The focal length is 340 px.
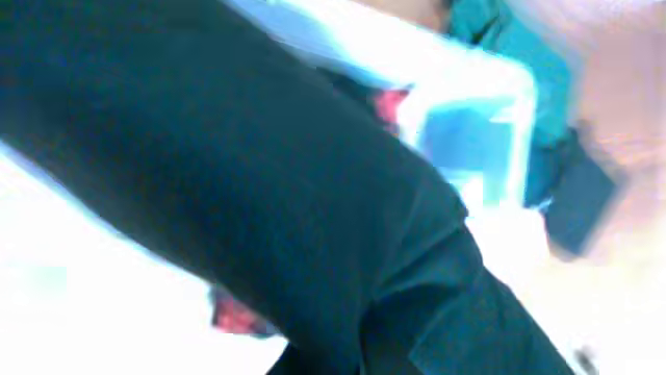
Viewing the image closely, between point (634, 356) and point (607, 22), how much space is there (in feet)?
2.11

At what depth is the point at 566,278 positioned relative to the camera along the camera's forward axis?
0.56 metres

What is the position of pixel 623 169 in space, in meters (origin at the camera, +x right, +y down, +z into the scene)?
(0.523, -0.034, 0.606)

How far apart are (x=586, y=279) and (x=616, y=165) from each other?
8.23 inches

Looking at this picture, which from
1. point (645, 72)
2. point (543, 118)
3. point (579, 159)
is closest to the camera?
point (543, 118)

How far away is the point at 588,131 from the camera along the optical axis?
0.55 metres

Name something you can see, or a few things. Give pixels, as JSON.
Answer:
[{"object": "black garment", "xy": [260, 178]}]

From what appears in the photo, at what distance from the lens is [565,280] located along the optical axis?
559 mm

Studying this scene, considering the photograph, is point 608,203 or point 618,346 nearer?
point 608,203

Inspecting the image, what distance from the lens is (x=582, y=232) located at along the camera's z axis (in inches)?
21.93

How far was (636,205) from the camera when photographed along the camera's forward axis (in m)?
0.63

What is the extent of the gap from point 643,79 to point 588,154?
8.46 inches

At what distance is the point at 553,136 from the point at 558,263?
21.1 cm

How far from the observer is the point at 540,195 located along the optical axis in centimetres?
49.4

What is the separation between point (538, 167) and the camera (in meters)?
0.49

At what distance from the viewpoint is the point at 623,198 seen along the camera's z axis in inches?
24.16

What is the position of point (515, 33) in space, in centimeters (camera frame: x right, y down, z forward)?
(23.4, -20.0, 43.4)

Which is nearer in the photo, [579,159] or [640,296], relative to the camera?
[579,159]
